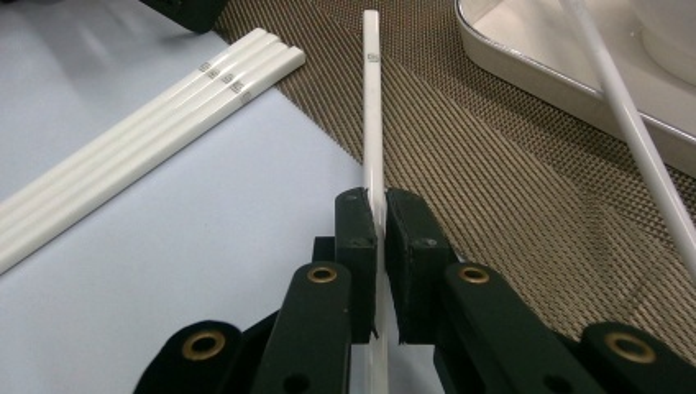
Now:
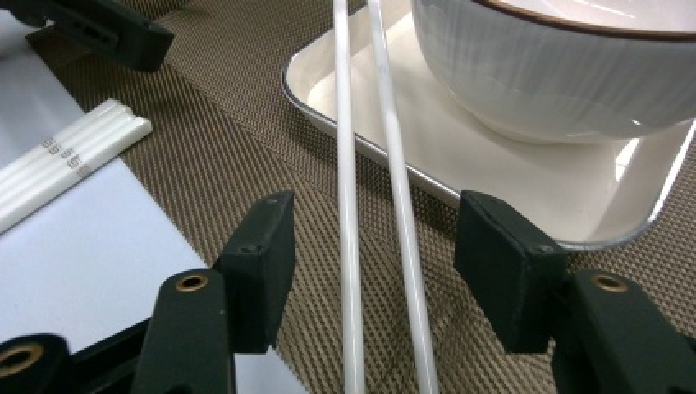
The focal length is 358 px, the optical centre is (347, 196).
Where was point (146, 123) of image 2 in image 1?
[302, 54]
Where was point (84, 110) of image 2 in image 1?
[226, 41]
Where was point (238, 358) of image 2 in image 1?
hidden
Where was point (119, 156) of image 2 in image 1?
[274, 86]
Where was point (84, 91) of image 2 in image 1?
[224, 19]
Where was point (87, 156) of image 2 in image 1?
[249, 82]
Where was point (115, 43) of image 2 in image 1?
moved
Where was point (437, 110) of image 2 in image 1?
[613, 55]
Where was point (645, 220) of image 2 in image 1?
out of view
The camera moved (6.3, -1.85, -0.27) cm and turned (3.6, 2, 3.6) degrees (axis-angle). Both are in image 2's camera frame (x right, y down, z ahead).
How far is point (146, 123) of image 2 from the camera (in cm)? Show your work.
Match in image 1: (302, 54)
Lens distortion: small
Without the rotation = (302, 54) rotated by (-3.6, -2, -3.6) degrees = (282, 82)
Parallax in x = 282 − 146 = 136 px
Pixels from centre = 282 − 347 = -65 px
Depth = (focal length × move right − pixels from centre × move ahead) / parallax = (358 × 6.3 − (-65) × (-0.27)) / 136 = (2255.4 − 17.55) / 136 = 2237.85 / 136 = 16.5 cm
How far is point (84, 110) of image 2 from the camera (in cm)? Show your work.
Match in image 1: (226, 41)
Lens distortion: small
Without the rotation = (226, 41) rotated by (-3.6, -2, -3.6) degrees = (206, 73)
Parallax in x = 206 − 84 = 122 px
Pixels from centre = 206 − 347 = -141 px
Depth = (focal length × move right − pixels from centre × move ahead) / parallax = (358 × 6.3 − (-141) × (-0.27)) / 122 = (2255.4 − 38.07) / 122 = 2217.33 / 122 = 18.2 cm
